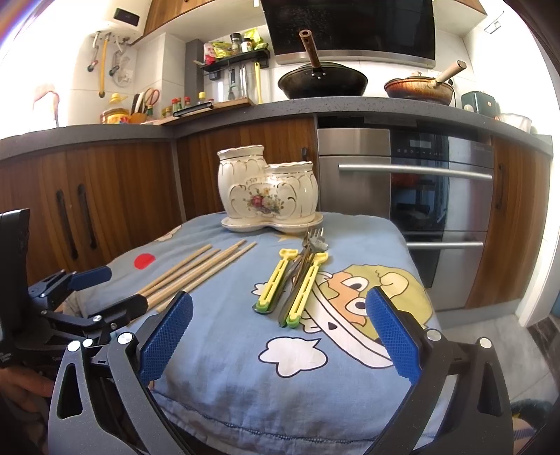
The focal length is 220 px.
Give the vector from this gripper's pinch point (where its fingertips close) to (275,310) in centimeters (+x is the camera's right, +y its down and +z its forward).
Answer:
(-0.5, 3.4, 5.4)

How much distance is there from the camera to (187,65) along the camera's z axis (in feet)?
3.150

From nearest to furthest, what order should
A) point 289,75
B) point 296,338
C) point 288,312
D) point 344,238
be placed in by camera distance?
point 296,338 < point 288,312 < point 344,238 < point 289,75

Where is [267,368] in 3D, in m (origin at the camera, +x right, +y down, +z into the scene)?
(-0.008, 0.090, 0.121)

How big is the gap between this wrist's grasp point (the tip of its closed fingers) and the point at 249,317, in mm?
66

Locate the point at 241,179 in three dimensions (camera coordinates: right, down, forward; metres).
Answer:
(-0.063, -0.084, 0.340)

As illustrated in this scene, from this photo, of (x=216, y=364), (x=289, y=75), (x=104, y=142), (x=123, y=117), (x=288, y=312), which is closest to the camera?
(x=216, y=364)

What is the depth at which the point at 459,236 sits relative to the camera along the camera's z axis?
514 mm

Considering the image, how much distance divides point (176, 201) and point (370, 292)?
724 mm

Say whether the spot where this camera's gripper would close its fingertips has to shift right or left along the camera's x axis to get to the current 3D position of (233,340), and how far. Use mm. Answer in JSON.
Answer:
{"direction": "left", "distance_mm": 37}

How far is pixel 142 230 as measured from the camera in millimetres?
536

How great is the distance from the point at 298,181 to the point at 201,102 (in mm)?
922

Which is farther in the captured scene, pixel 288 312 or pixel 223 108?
pixel 223 108

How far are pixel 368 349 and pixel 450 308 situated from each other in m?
0.775

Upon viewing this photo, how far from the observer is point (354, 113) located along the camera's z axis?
498 millimetres

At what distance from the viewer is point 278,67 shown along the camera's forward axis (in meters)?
0.953

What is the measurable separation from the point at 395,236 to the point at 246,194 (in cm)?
25.5

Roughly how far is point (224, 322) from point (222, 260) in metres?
0.127

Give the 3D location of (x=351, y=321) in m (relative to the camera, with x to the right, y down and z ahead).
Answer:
(0.058, 0.073, 0.158)

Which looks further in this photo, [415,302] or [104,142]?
[104,142]

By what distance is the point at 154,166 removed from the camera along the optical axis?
56.8 centimetres

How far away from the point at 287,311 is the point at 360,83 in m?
0.816

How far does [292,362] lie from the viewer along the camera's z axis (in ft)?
0.408

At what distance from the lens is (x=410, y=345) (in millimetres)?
62

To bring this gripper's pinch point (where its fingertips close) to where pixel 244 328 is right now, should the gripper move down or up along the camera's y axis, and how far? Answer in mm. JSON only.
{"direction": "down", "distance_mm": 43}

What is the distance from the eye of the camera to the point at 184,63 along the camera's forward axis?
0.957m

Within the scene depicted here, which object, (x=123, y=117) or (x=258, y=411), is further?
(x=123, y=117)
